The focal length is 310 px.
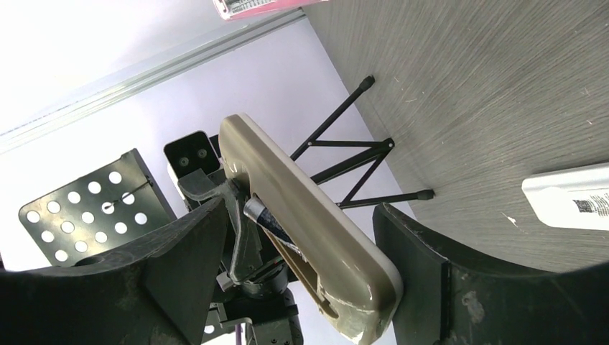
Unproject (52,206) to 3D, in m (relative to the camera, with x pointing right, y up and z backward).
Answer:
(-0.456, -0.059, -0.551)

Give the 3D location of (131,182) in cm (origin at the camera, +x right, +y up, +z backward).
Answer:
(-30.9, -1.5, -54.6)

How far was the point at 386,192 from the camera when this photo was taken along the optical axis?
2.464 ft

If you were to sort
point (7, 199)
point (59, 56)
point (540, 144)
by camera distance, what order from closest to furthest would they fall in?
point (540, 144) → point (59, 56) → point (7, 199)

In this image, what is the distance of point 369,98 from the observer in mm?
607

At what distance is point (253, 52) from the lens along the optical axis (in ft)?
2.683

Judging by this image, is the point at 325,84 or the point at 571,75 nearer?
the point at 571,75

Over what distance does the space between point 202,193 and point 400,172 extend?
0.491 m

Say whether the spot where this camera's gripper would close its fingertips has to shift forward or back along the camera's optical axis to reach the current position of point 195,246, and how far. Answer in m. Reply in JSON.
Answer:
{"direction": "back", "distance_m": 0.043}

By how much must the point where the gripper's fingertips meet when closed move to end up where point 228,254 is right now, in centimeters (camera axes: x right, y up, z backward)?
(-5.0, -3.9, -6.2)

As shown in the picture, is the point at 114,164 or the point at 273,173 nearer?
the point at 273,173

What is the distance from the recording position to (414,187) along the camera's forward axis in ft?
1.953

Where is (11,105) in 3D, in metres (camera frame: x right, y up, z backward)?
(-0.705, 0.163, -0.735)

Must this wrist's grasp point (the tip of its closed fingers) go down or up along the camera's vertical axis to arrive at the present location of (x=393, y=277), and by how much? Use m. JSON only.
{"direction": "down", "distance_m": 0.017}

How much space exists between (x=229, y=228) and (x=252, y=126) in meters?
0.074

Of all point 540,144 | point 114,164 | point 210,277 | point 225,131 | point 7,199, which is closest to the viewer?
point 210,277

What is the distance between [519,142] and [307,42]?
65.0 cm

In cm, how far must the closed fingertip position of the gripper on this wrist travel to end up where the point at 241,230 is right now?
4.3

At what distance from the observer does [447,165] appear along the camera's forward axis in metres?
0.438

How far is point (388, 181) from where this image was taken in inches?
28.92

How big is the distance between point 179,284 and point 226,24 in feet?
2.696

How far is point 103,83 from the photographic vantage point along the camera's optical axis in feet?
2.549

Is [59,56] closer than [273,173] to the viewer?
No

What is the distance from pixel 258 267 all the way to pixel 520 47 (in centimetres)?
26.1

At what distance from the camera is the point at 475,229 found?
17.56 inches

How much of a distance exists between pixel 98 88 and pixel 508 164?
2.921 ft

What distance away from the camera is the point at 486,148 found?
0.340 metres
